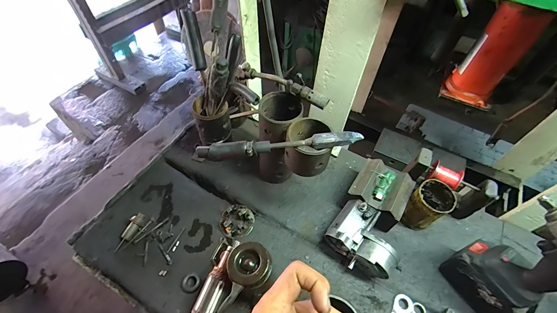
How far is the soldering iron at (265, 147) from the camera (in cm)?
45.1
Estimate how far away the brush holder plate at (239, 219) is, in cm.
60.9
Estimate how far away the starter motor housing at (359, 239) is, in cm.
54.8
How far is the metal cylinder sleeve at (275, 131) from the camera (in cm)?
59.9
